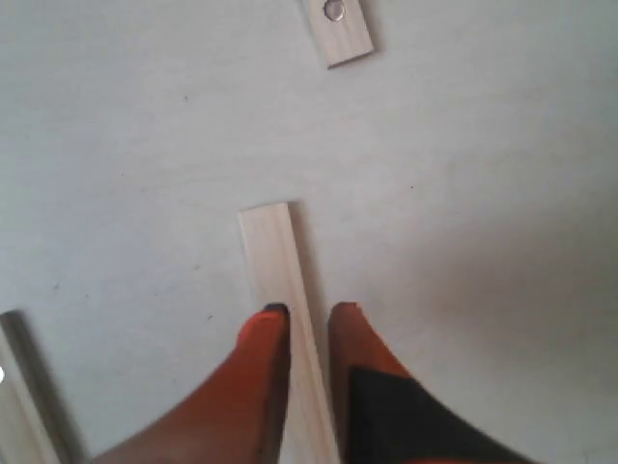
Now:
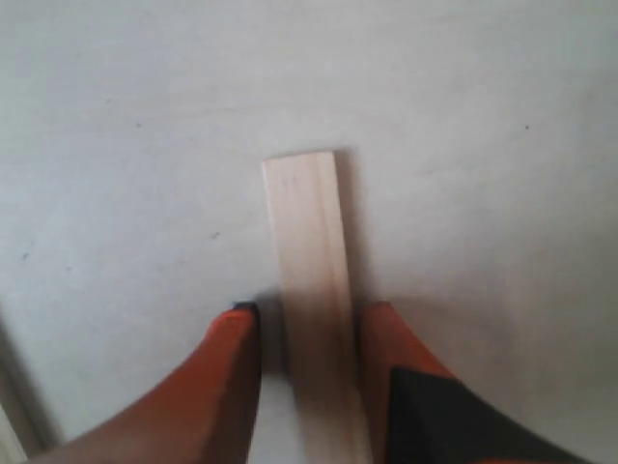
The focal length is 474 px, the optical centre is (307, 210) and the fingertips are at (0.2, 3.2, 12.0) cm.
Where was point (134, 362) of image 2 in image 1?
[136, 366]
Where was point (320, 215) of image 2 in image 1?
[281, 247]
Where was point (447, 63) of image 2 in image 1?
[356, 144]
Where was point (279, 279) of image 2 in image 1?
[255, 296]
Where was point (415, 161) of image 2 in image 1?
[341, 209]
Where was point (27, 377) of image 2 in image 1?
[52, 381]
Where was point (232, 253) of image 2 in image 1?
[211, 279]
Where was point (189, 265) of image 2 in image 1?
[179, 289]
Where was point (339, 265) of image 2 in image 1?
[294, 281]
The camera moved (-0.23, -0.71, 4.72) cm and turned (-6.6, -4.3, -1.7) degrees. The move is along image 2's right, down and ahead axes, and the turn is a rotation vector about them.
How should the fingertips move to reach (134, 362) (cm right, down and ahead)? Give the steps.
Match in image 1: (136, 366)
Lens distortion: small
Without the rotation = (136, 366) rotated by (6.6, 4.3, 1.7) degrees = (176, 300)
Parallax in y = 300 - 362 = -62 px
Pixels from centre = 300 - 210 = 90 px
Depth = (focal length * move down - pixels from centre * move ahead) / parallax = (474 * (-0.71) - 90 * 4.72) / (-62) = (-336.54 - 424.8) / (-62) = -761.34 / (-62) = 12.3 cm
Right of the camera = (x - centre x) * depth / focal length = (134 - 307) * 12.3 / 474 = -4.5 cm
Down from the camera = (y - centre y) * depth / focal length = (362 - 210) * 12.3 / 474 = 3.9 cm
Offset = (right, down, depth) - fingertips = (-4.5, 3.9, 12.3) - (0.2, 3.2, 12.0) = (-4.7, 0.7, 0.3) cm
If I closed now, would that point be between the fingertips? maybe
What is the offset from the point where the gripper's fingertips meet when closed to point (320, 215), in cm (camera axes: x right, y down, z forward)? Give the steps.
Match in image 1: (281, 247)
Lens distortion: small
Without the rotation = (281, 247) rotated by (6.6, 4.3, 1.7) degrees = (316, 192)
Parallax in y = 192 - 215 = -23 px
Pixels from centre = 192 - 210 = -18 px
Depth = (focal length * move down - pixels from centre * move ahead) / parallax = (474 * (-0.71) - (-18) * 4.72) / (-23) = (-336.54 - (-84.96)) / (-23) = -251.58 / (-23) = 10.9 cm
Right of the camera = (x - centre x) * depth / focal length = (320 - 307) * 10.9 / 474 = 0.3 cm
Down from the camera = (y - centre y) * depth / focal length = (215 - 210) * 10.9 / 474 = 0.1 cm
Offset = (right, down, depth) - fingertips = (0.3, 0.1, 10.9) - (0.2, 3.2, 12.0) = (0.1, -3.1, -1.1) cm
If I closed now, would that point be between the fingertips? no
